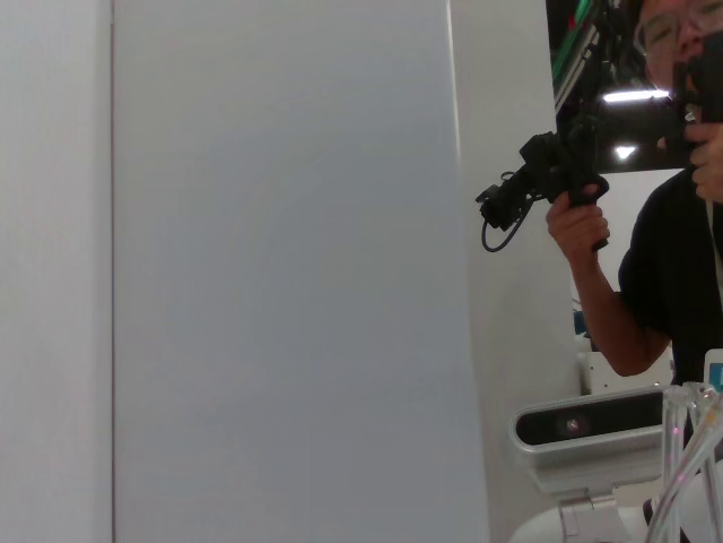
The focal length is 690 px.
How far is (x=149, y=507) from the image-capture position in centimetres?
73.2

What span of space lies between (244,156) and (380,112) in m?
0.16

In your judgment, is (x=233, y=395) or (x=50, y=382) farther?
(x=233, y=395)

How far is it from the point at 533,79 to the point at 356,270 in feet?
2.71

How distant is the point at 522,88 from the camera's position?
1384 mm

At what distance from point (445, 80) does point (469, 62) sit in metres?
0.69

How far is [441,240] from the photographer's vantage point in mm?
740

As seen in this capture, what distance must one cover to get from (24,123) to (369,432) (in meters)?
0.44

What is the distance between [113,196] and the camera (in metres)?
0.77

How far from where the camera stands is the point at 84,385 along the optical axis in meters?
0.69

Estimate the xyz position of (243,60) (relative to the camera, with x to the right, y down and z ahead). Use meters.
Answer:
(-0.124, -0.240, 0.775)

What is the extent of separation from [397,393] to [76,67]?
47.2cm

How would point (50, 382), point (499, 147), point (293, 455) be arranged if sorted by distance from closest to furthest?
point (50, 382), point (293, 455), point (499, 147)

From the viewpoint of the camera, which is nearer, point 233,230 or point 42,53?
point 42,53

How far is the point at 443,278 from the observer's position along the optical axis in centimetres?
73.6

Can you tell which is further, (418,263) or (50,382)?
(418,263)

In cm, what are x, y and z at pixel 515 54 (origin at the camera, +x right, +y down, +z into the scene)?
(32.5, -44.2, 139.1)

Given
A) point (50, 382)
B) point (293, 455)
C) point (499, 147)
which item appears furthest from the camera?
point (499, 147)

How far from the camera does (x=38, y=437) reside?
60.2 centimetres

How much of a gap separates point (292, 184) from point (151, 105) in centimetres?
18.4

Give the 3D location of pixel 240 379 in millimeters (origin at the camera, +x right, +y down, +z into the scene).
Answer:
(-122, 112, 739)

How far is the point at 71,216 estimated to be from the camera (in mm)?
684

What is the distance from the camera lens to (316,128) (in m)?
0.76
